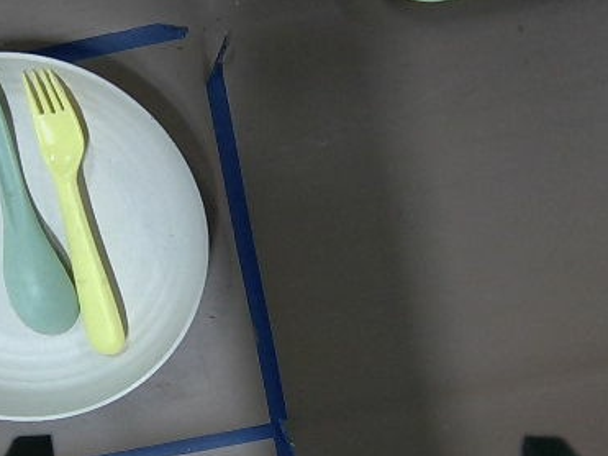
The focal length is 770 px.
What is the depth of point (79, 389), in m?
0.440
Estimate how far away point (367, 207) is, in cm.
42.4
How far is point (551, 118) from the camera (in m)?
0.411
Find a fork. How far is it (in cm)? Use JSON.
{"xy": [59, 133], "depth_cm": 39.6}
